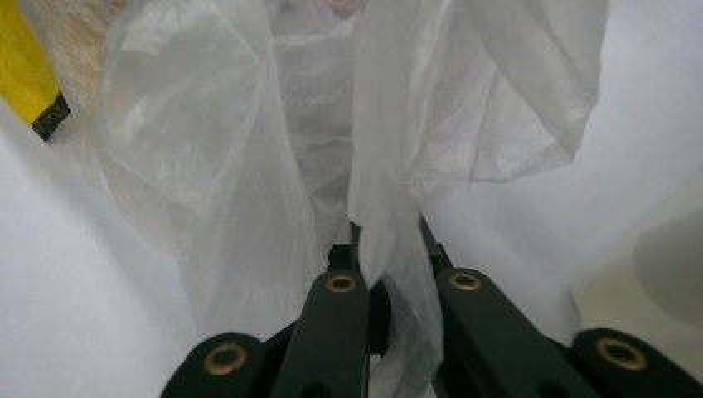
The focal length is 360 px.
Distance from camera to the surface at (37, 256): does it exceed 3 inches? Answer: yes
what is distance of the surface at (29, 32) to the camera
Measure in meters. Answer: 0.119 meters
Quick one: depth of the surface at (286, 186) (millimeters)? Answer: 115 millimeters
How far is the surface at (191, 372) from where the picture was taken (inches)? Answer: 2.1 inches
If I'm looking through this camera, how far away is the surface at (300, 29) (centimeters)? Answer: 15.6 centimeters
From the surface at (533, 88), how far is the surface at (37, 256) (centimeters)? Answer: 18.6 centimeters
